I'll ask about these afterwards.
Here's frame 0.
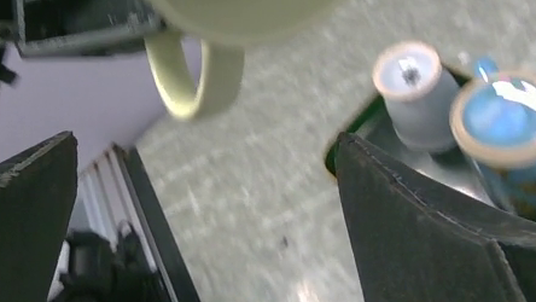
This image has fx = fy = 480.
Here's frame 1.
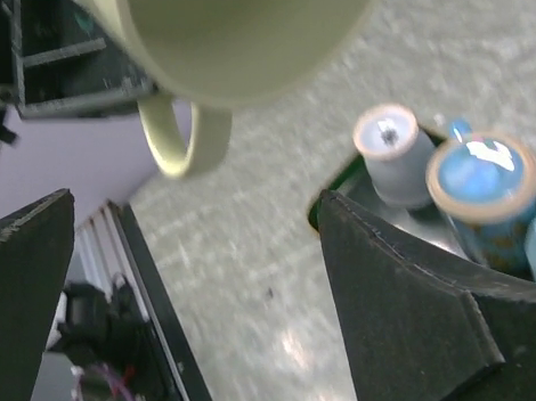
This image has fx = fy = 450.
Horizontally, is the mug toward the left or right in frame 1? Right.
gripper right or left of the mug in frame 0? Left.
